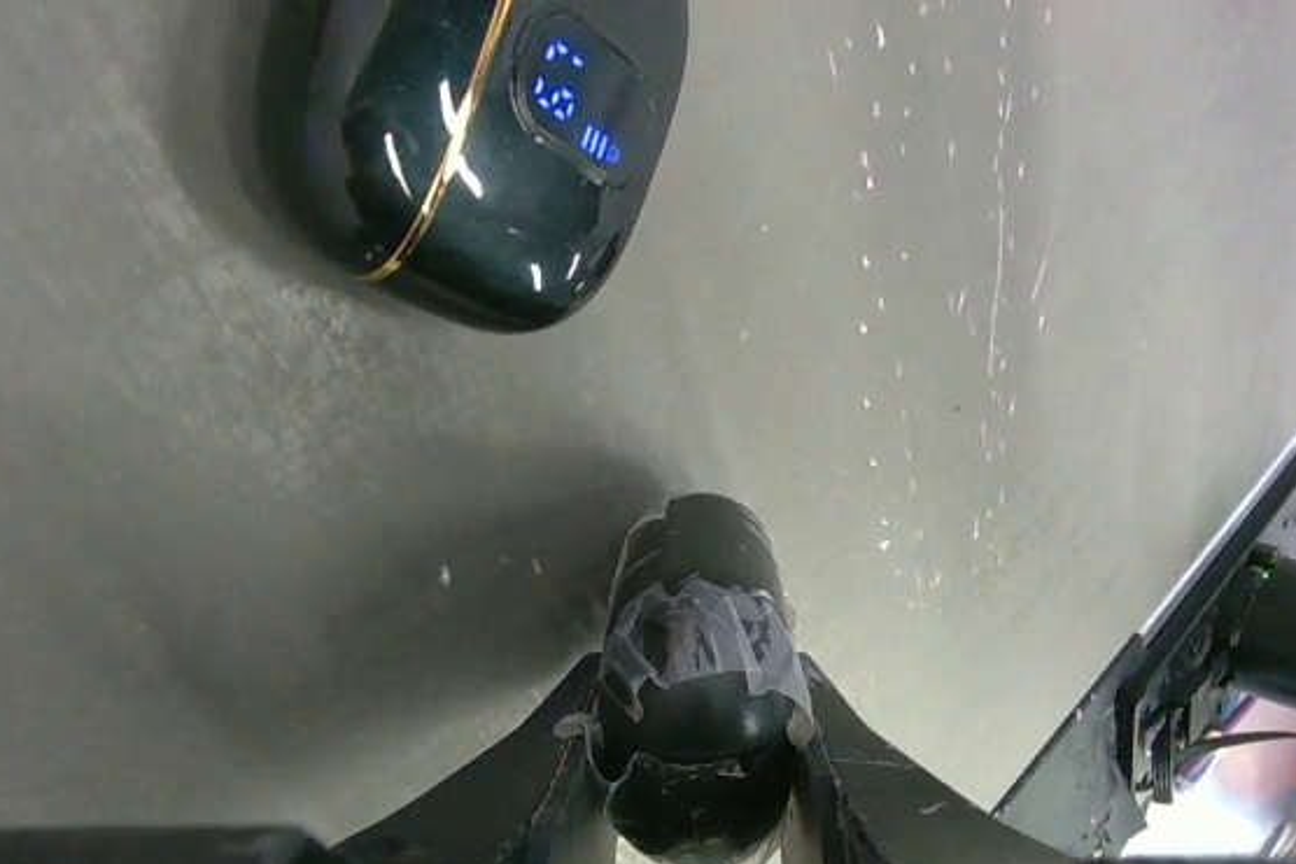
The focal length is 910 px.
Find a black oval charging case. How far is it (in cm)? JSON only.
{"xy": [460, 150], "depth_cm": 9.2}
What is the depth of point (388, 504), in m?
0.12
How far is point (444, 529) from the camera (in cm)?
13.0
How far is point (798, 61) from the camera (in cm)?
15.0
